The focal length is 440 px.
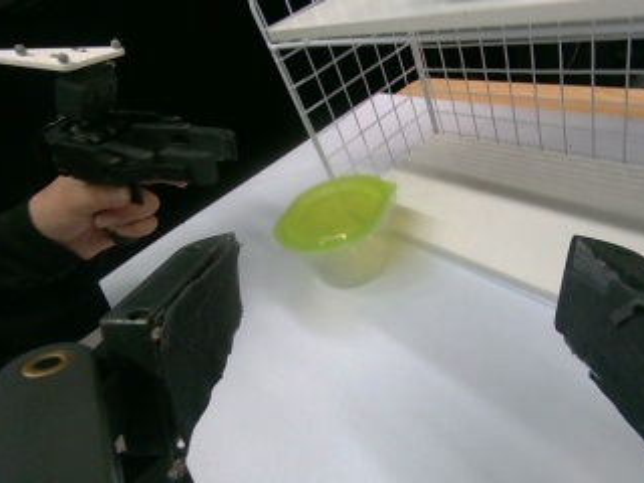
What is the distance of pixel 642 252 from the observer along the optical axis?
278 millimetres

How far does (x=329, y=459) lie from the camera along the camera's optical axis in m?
0.28

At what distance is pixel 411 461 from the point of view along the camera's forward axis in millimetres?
255

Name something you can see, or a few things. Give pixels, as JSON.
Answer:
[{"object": "wire rack", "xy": [572, 91]}]

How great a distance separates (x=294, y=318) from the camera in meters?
0.39

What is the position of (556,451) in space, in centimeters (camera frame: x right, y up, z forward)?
(12.6, -11.4, 22.5)

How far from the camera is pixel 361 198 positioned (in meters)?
0.39

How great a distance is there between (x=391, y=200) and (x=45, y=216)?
28.4 cm

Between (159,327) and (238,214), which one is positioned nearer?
(159,327)

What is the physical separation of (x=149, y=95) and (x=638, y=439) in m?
1.10

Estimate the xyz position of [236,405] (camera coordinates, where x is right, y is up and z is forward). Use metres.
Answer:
(-0.065, -0.126, 0.341)

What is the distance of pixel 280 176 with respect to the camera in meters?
0.62

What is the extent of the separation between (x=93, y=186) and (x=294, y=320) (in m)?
0.20

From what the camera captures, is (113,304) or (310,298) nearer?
(310,298)

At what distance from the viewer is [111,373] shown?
6.7 centimetres

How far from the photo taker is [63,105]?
0.33m

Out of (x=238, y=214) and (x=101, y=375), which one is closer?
(x=101, y=375)

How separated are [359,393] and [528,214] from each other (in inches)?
7.79
